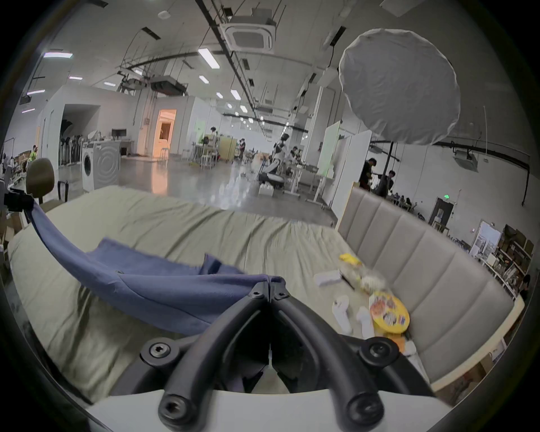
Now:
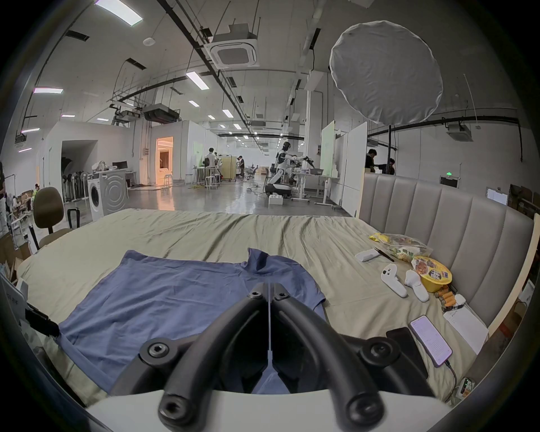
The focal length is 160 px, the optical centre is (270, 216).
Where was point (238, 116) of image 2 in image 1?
[246, 99]
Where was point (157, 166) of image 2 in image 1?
[157, 137]
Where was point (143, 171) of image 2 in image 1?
[141, 141]
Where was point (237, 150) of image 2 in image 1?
[240, 132]
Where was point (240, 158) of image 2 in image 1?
[242, 140]
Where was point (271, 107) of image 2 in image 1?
[281, 95]
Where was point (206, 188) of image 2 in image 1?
[201, 167]
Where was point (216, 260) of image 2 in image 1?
[175, 259]
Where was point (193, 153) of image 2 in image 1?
[194, 129]
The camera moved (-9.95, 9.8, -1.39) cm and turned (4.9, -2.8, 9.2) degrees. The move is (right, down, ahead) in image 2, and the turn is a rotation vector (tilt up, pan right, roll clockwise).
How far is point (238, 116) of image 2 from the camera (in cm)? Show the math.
Match in image 1: (246, 99)
Lens distortion: too large to triangulate
Estimated depth ≈ 674.6 cm
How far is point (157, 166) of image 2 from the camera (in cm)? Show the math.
Match in image 1: (157, 137)
Lens distortion: too large to triangulate
Estimated depth ≈ 611.1 cm
